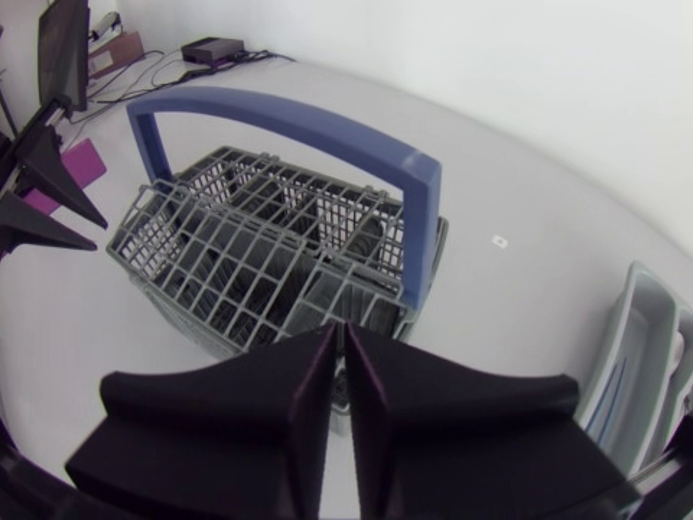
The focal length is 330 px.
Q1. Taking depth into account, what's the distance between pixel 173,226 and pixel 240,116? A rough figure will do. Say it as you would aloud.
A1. thirteen centimetres

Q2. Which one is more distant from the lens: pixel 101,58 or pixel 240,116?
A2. pixel 101,58

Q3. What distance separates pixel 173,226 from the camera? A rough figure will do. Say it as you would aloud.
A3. twenty-two centimetres

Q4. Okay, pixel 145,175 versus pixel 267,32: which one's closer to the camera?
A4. pixel 145,175

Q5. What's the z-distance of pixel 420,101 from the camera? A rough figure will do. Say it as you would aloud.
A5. sixty centimetres

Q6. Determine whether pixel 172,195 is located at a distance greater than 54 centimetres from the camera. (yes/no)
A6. no

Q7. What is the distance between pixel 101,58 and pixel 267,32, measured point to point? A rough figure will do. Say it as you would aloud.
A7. one hundred forty-seven centimetres

